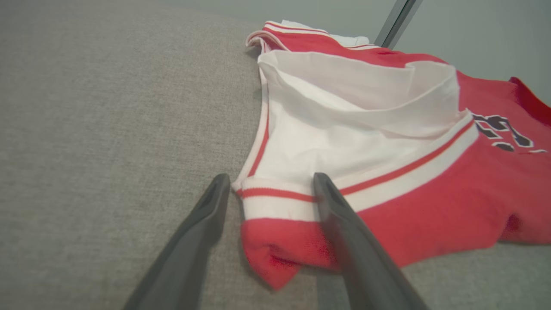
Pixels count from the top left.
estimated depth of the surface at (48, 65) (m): 0.134
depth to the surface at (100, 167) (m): 0.097
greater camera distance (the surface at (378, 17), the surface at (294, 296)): surface at (378, 17)
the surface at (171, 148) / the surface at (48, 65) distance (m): 0.118
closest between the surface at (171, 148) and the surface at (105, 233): surface at (105, 233)
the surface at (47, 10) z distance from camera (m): 0.191
